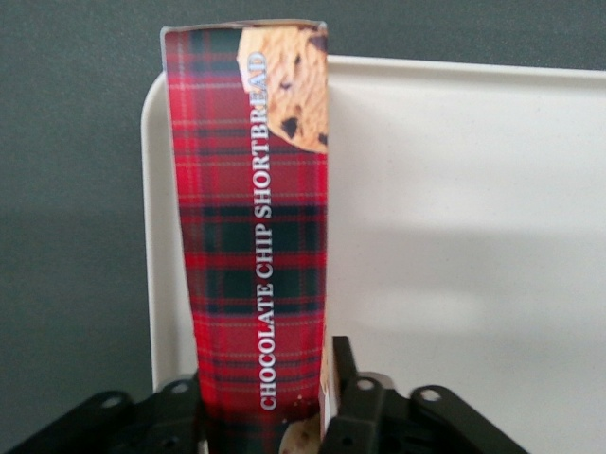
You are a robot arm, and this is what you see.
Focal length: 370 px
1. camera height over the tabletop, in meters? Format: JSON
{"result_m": 0.184}
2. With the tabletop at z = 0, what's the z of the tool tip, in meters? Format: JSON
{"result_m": 0.035}
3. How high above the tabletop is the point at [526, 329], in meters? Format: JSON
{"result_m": 0.000}
